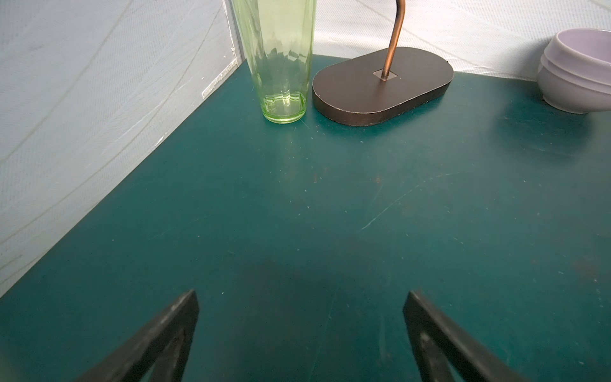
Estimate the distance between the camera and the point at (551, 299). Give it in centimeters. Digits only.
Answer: 14.3
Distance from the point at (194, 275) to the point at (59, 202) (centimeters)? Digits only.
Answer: 17.7
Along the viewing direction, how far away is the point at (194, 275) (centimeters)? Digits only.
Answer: 16.0
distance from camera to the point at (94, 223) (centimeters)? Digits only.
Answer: 19.0
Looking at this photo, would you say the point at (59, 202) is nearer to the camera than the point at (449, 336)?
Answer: no
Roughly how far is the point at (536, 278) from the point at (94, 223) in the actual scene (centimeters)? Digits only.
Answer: 35.4
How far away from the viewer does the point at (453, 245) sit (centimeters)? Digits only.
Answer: 16.7
